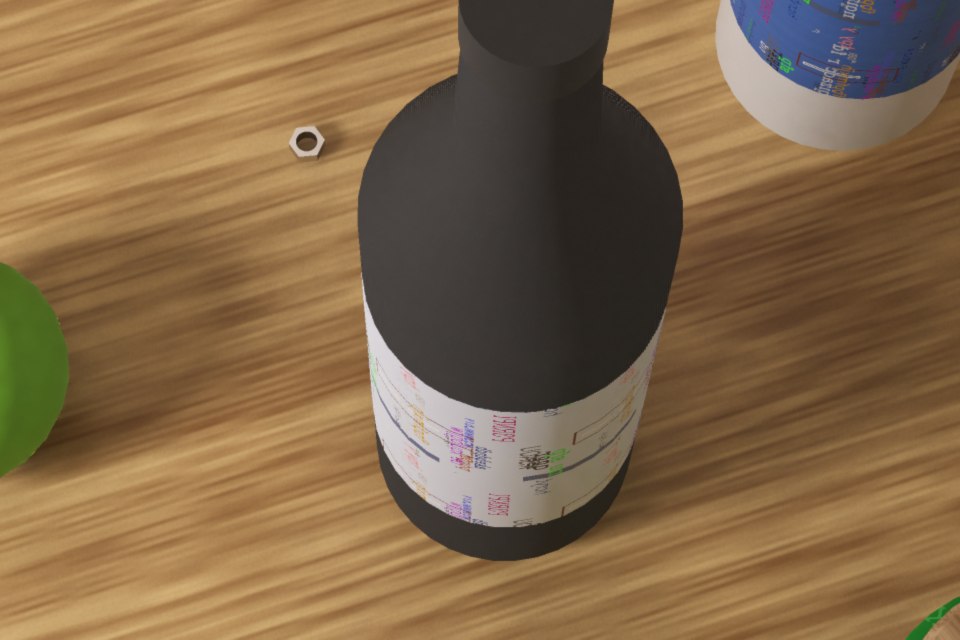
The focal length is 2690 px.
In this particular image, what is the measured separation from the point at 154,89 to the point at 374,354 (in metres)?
0.189

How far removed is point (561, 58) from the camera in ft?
1.686

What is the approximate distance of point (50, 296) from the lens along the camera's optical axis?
0.816 m

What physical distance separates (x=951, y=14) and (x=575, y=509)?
174mm

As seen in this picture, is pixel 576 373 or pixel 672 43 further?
pixel 672 43

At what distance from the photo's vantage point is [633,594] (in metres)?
0.788

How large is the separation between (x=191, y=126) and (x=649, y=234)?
26.3cm

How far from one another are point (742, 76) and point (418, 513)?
0.170 m

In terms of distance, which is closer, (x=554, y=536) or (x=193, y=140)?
(x=554, y=536)

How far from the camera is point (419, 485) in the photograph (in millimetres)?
745

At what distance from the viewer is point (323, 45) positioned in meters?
0.843

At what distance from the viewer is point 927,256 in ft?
2.700

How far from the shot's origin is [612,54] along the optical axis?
844 millimetres

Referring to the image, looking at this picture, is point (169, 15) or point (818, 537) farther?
point (169, 15)

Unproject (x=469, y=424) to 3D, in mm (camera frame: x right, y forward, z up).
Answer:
(-3, 664, -26)

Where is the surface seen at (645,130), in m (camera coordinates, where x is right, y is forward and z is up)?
(0.038, 0.619, 0.044)

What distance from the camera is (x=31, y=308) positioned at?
761 millimetres
